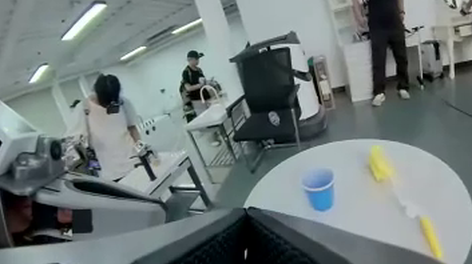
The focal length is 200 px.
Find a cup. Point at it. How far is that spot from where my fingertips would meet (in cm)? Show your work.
Where the fingertips would meet: at (237, 204), depth ~ 10.7 cm
Cup: at (318, 188), depth ~ 36.0 cm
Ahead = object depth - fingertip depth = 36.0 - 10.7 = 25.3 cm
Right of the fingertips ~ 13.9 cm
Down from the fingertips ~ 9.8 cm
Distance = sqrt(ahead**2 + right**2 + down**2) = sqrt(25.3**2 + 13.9**2 + 9.8**2) = 30.5 cm
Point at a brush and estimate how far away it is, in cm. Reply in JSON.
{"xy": [400, 194], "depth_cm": 34.6}
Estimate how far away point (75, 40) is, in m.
3.259
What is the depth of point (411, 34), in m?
2.098
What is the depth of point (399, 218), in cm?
30.0
